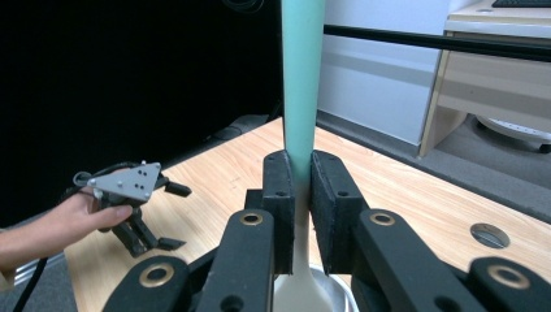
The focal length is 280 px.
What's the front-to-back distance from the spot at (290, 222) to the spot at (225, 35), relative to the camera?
1.39 meters

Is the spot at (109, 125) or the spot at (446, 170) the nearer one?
the spot at (109, 125)

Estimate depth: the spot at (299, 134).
0.09 meters

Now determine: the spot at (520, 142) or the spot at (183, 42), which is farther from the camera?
the spot at (520, 142)

